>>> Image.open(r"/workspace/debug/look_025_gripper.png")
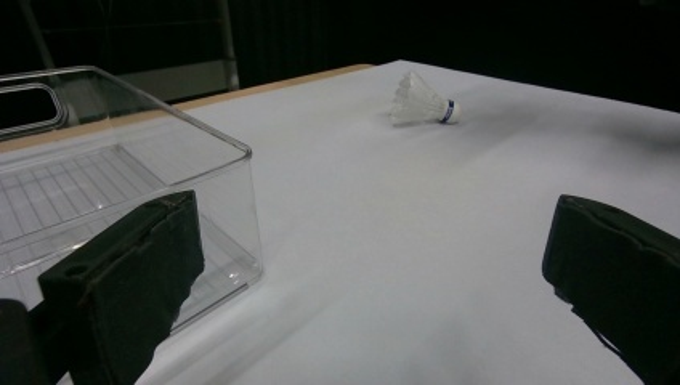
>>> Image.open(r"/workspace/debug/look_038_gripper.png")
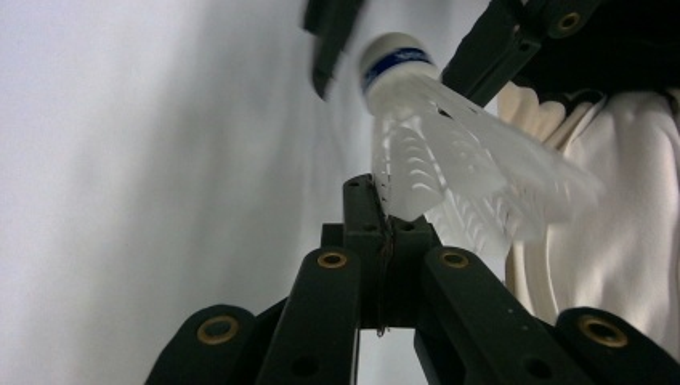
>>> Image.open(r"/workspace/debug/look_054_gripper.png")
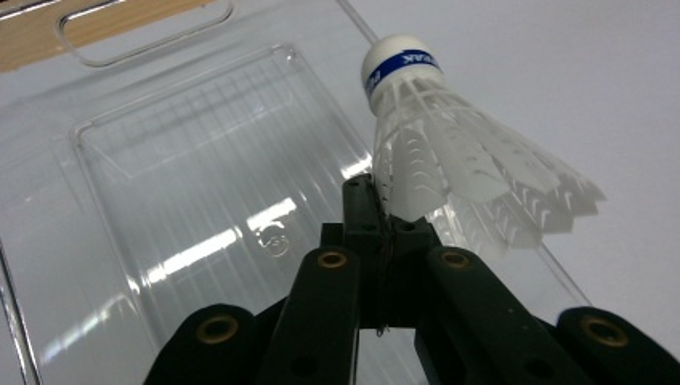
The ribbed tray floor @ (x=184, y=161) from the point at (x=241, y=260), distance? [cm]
7 centimeters.

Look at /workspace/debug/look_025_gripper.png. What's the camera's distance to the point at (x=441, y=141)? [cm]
37 centimeters.

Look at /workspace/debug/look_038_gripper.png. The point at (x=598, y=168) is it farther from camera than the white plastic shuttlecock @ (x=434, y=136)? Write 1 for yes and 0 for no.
1

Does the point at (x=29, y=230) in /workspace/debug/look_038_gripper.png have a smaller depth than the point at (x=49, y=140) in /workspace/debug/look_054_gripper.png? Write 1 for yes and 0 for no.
1

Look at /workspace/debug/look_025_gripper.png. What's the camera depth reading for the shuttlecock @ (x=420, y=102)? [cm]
39 centimeters.

